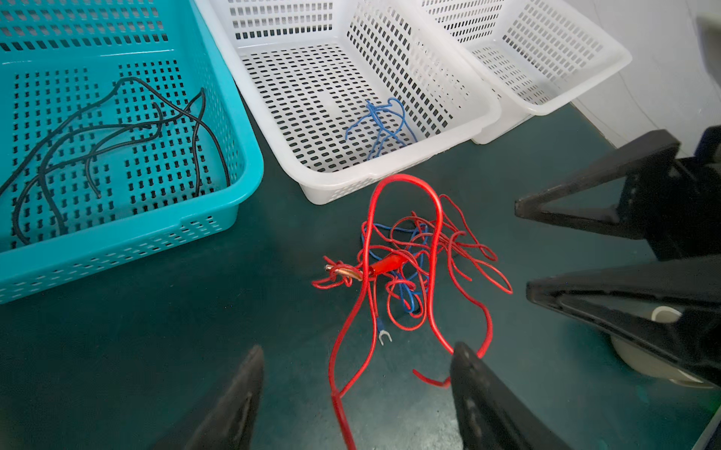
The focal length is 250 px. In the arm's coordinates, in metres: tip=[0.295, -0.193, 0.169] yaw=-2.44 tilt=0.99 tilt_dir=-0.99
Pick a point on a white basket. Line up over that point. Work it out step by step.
White basket: pixel (314, 58)
Spot straight below the gripper: (319, 365)
Gap right in the picture ≈ -0.038 m
Gap up in the picture ≈ 0.406 m
Picture right, in the arm's axes = (cos(yaw), sin(yaw)) = (cos(-2.44), sin(-2.44)) = (-0.764, -0.645)
Picture up, in the arm's axes = (-sin(yaw), cos(yaw)) = (0.645, -0.764)
Move = gap right × picture right + gap up × picture up = -0.038 × (-0.764, -0.645) + 0.406 × (0.645, -0.764) = (0.291, -0.286) m
Goal = tip + move = (0.295, -0.193) + (0.291, -0.286) = (0.586, -0.479) m
Length of the move = √(0.291² + (-0.286)²) = 0.408 m
Lined up before moving (within 0.02 m)? 0.408 ≥ 0.02, so no
